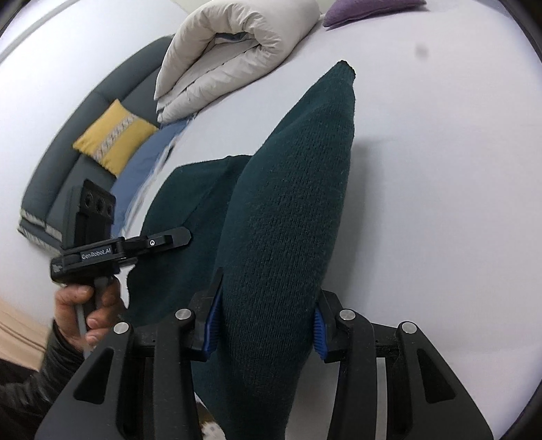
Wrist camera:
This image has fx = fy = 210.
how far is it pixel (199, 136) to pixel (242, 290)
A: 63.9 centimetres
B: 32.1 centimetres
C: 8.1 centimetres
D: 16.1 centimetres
A
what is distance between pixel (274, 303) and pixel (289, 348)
2.4 centimetres.
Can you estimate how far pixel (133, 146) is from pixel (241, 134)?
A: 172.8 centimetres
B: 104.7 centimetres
B
